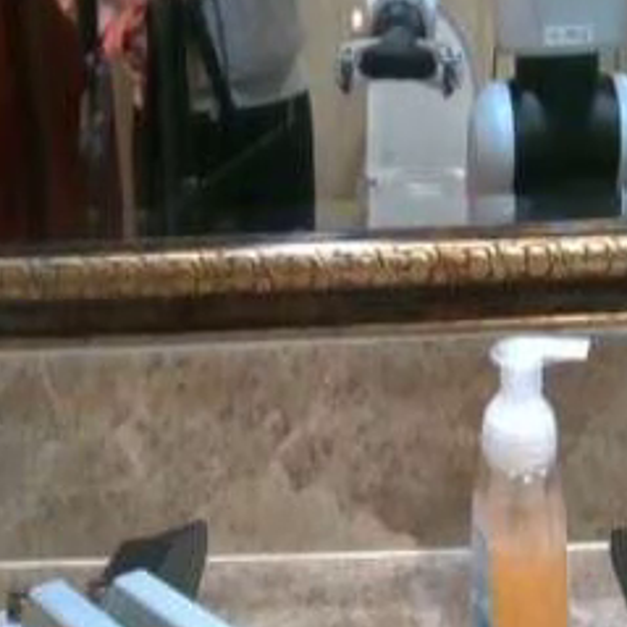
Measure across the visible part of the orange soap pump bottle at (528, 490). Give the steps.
True size ≈ 3.9 cm
Endpoints: (476, 487), (560, 493)
Size in the image = √((560 − 476)² + (493 − 487)²) = 84 px
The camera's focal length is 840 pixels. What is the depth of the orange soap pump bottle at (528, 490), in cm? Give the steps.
Depth = focal length × true size ÷ size in the image = 840 × 3.9 ÷ 84 = 39.0 cm
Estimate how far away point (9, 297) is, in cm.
47.5
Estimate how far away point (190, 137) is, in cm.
126.4
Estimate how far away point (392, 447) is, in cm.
48.4
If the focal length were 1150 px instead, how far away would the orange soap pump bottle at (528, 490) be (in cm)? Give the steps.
Depth = focal length × true size ÷ size in the image = 1150 × 3.9 ÷ 84 = 53.4 cm
